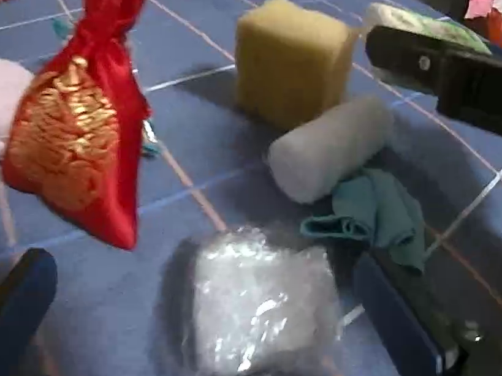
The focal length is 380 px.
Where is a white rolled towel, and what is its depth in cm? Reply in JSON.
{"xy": [329, 151], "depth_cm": 16.3}
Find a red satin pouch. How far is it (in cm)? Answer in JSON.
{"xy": [78, 120], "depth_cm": 13.9}
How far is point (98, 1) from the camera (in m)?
0.139
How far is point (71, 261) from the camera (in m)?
0.147
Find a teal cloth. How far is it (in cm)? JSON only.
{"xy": [375, 218], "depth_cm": 13.1}
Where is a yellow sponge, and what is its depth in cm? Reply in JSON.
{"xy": [289, 62], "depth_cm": 18.6}
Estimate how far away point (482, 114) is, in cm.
8.0
